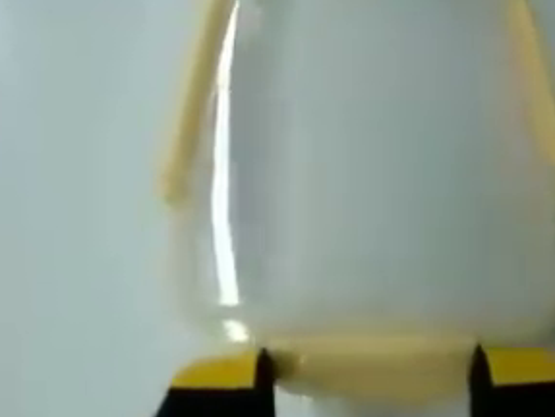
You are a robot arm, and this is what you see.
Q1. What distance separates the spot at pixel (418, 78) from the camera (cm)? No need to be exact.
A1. Roughly 14 cm.

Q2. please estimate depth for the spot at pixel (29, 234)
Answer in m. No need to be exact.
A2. Its depth is about 0.20 m.

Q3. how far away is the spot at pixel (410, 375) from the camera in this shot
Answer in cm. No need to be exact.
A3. Somewhere near 11 cm.

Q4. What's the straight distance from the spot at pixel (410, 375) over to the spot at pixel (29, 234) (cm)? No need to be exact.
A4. About 21 cm apart.

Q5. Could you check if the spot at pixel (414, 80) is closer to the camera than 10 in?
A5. Yes.

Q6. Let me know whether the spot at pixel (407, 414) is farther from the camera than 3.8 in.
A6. Yes.

